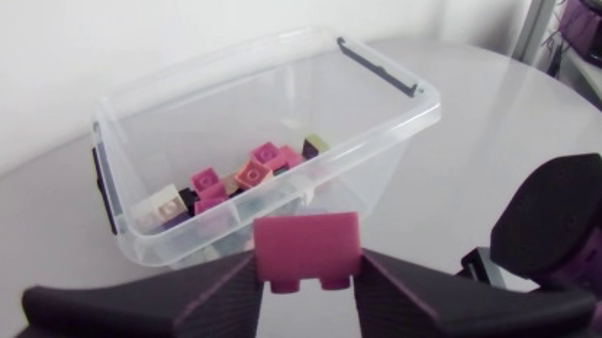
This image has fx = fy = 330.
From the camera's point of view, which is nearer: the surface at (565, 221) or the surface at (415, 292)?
The surface at (415, 292).
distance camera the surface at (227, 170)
About 41.1 centimeters.
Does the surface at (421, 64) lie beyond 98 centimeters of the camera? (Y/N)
N.
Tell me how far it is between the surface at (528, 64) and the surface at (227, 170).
About 89.4 centimeters.
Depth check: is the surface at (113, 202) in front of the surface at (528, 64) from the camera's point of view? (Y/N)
Y.
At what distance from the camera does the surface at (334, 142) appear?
About 42.9 centimeters.
